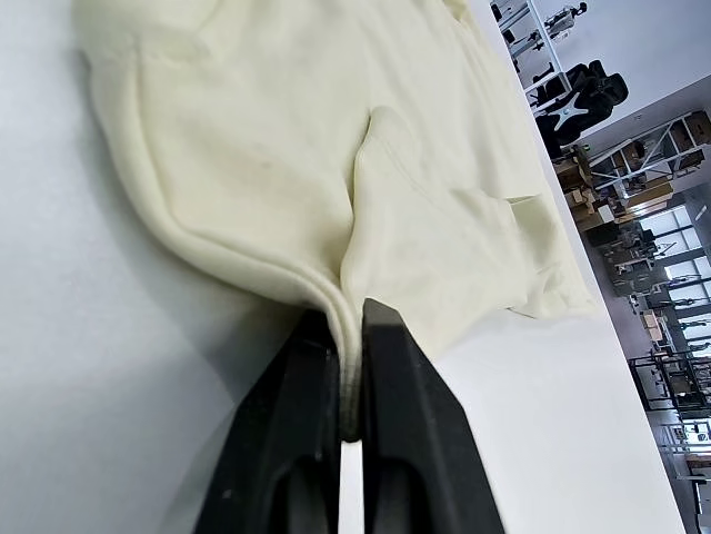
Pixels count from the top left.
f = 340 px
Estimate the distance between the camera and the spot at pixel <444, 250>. 14.7 centimeters.
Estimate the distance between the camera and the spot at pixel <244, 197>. 8.1 centimeters.
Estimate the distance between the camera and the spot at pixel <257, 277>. 7.4 centimeters.
